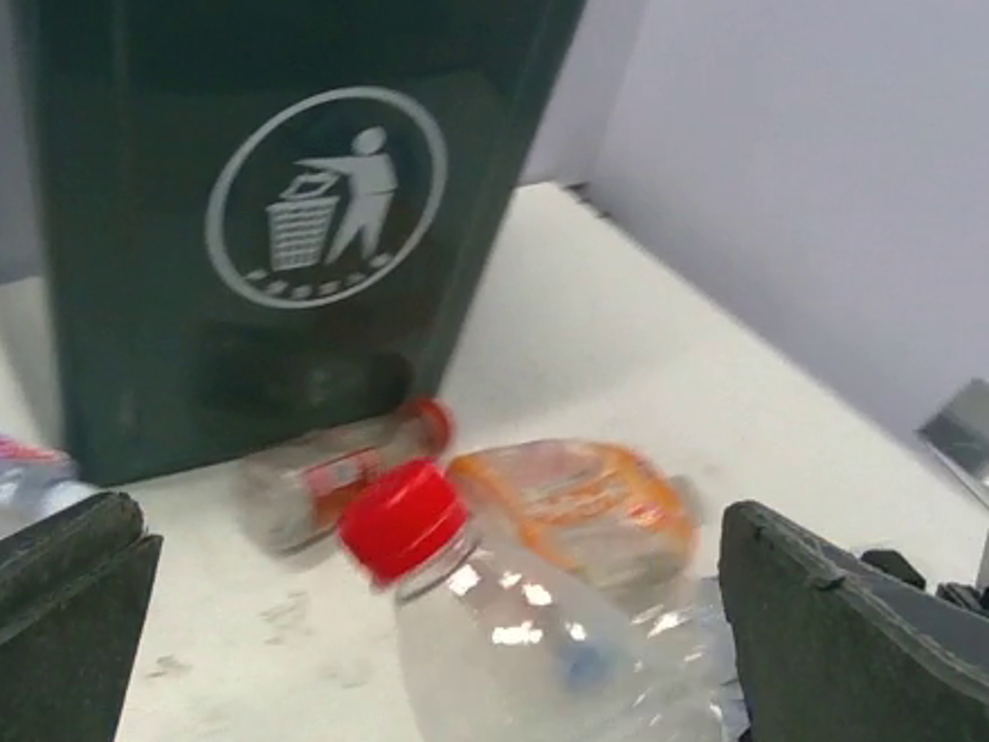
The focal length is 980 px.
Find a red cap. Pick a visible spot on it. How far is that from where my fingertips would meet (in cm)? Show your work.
Where the fingertips would meet: pixel (428, 516), depth ≈ 14.9 cm
Red cap: pixel (403, 520), depth ≈ 23.3 cm
Ahead = object depth - fingertip depth = 23.3 - 14.9 = 8.4 cm
Right of the fingertips ≈ -0.9 cm
Down from the fingertips ≈ 1.1 cm
Straight-line distance = √(ahead² + right² + down²) = √(8.4² + (-0.9)² + 1.1²) = 8.5 cm
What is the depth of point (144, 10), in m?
0.377
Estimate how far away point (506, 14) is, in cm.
46.8
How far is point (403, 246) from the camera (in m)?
0.546
